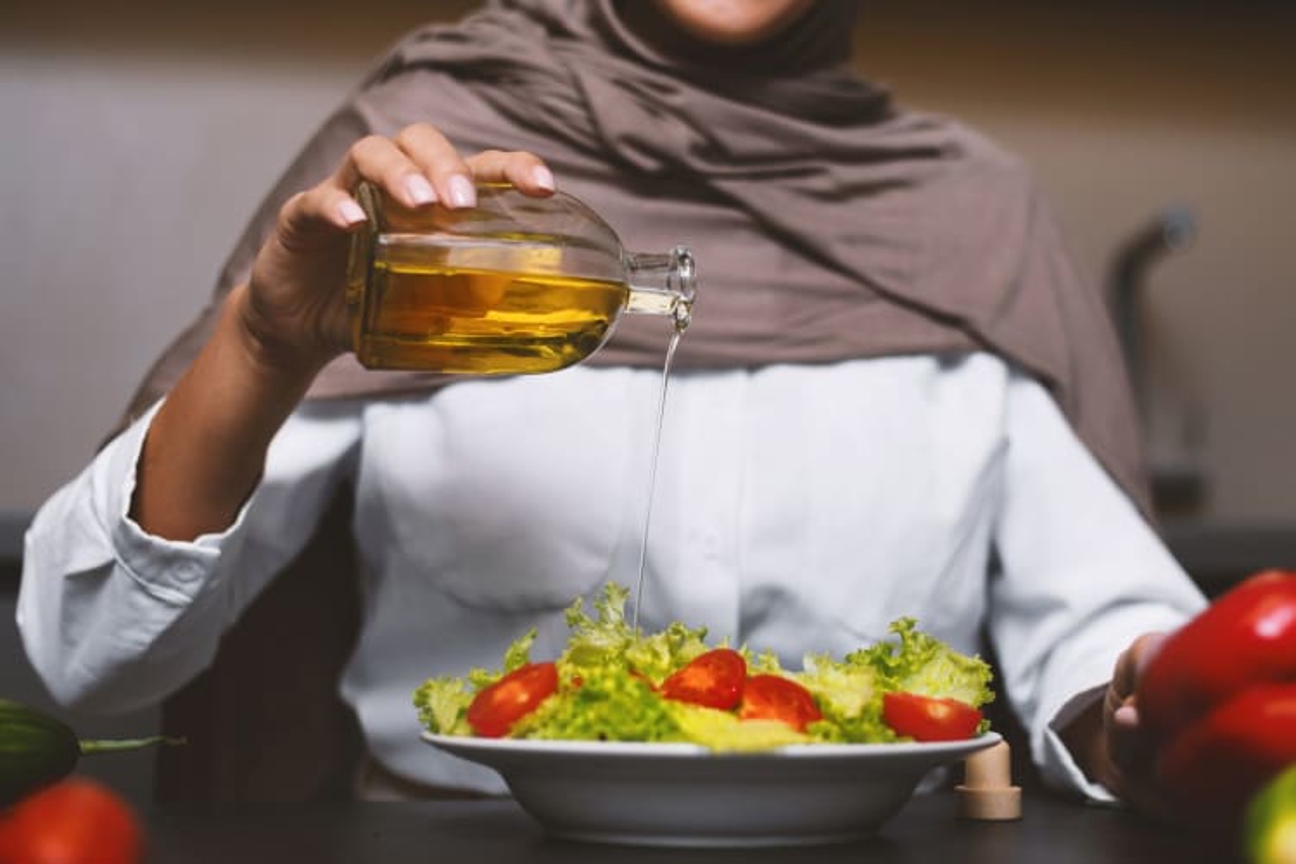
So how far away from us is the white salad bowl in this picture in cm? A rough figure will do. Digits only.
Answer: 99
Tell which is farther away: the red cherry tomato at x=928, y=717 or the white button-up shirt.
Answer: white button-up shirt
real length of the red cherry tomato at x=928, y=717 in cm? A rough figure will do. Digits only.
Answer: 4
Please tell me how long the white salad bowl is. (in cm) A rough figure will do. Digits only.
Answer: 23
